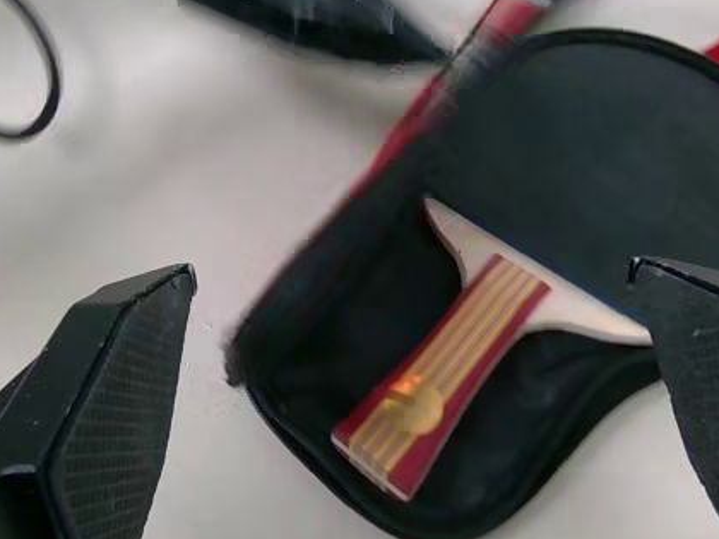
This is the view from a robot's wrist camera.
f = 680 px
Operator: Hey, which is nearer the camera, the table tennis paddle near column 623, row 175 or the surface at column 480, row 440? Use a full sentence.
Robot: Of the two, the table tennis paddle near column 623, row 175 and the surface at column 480, row 440, the one nearest the camera is the surface at column 480, row 440.
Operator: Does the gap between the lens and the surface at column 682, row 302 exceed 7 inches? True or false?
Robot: false
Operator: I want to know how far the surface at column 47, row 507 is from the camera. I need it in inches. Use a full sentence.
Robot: From the viewpoint of this photo, the surface at column 47, row 507 is 2.4 inches away.
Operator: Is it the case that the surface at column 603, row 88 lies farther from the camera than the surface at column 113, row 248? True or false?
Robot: true
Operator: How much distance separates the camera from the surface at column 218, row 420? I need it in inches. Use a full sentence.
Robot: From the viewpoint of this photo, the surface at column 218, row 420 is 10.0 inches away.
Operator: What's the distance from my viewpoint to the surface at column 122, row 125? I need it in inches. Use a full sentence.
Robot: The surface at column 122, row 125 is at a depth of 12.4 inches.
